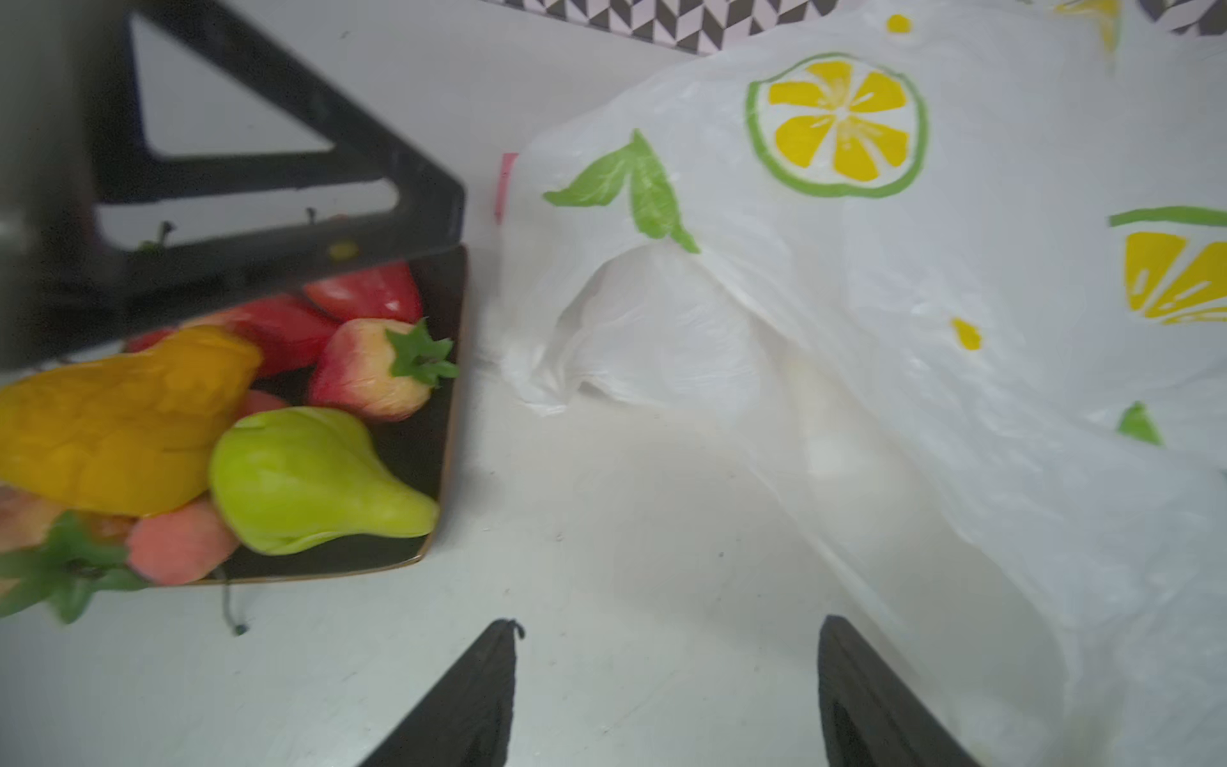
Tell me the width of the lemon at <833, 116> in the real world. (in mm) Format: JSON
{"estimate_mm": 64}
Which is further off, the lemon at <833, 116> or the small black tray at <415, 443>? Format: JSON
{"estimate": "small black tray"}
